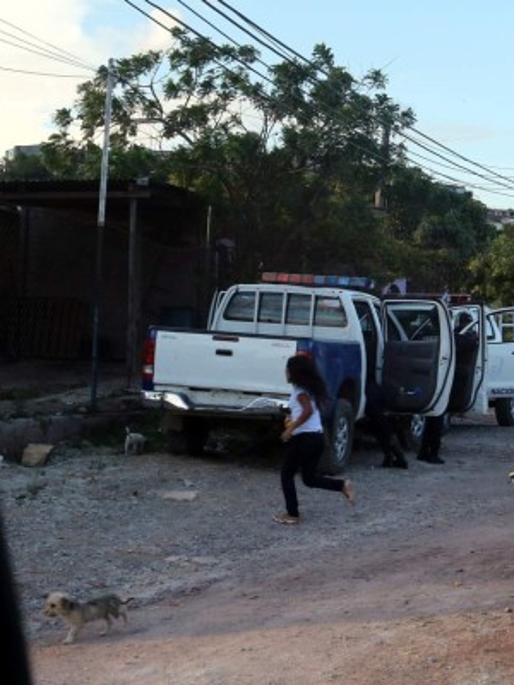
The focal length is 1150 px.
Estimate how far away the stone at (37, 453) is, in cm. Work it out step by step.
Endpoints: (22, 453), (51, 453)
Real span ~ 29.3 cm
Span in the image = 51 - 22 = 29 px
Distance = focal length * real span / span in the image = 1150 * 29.3 / 29 = 1161.9 cm
